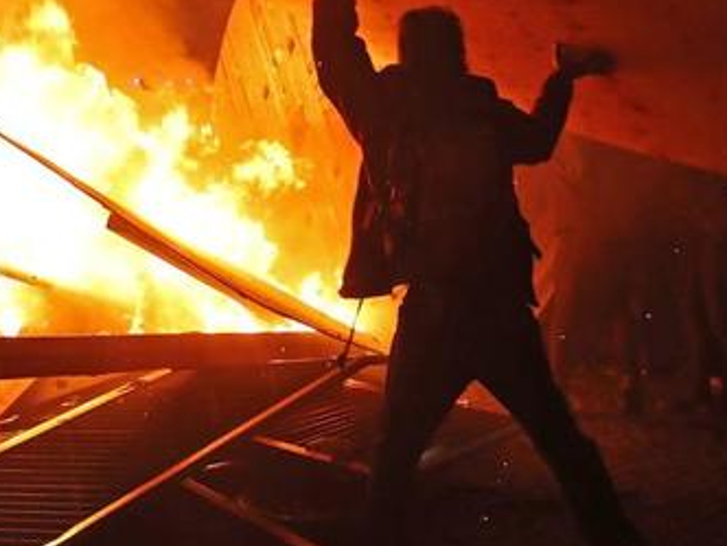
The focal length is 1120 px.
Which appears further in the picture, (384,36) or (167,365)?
(384,36)

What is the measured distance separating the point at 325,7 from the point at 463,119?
0.67 meters

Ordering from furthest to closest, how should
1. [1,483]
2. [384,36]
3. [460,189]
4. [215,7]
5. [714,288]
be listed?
[215,7]
[714,288]
[384,36]
[1,483]
[460,189]

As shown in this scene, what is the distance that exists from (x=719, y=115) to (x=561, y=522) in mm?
1986

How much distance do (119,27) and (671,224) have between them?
6.61m

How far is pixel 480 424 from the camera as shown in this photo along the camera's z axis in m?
6.30

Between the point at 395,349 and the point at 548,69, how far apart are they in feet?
8.35

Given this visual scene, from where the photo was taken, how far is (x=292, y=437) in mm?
5885

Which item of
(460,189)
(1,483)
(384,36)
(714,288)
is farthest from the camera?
(714,288)

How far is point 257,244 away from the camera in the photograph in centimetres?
825

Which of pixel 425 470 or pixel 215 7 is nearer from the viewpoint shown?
pixel 425 470

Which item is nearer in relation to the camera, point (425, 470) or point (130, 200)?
point (425, 470)

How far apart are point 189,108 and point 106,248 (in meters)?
1.88

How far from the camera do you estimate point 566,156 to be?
829 centimetres

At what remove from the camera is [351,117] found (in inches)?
163

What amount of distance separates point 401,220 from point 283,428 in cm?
227

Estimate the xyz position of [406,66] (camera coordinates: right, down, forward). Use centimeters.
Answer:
(15, -75, 409)

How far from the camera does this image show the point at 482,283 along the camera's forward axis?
391 centimetres

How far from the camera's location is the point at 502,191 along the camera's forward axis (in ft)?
13.2

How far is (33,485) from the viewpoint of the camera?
5.03 metres

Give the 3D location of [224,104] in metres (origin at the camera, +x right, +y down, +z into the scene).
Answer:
(-1.11, -1.34, 8.79)

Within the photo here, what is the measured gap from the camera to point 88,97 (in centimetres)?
785

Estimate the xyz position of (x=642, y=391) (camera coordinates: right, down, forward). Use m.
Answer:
(1.81, 0.76, 7.64)
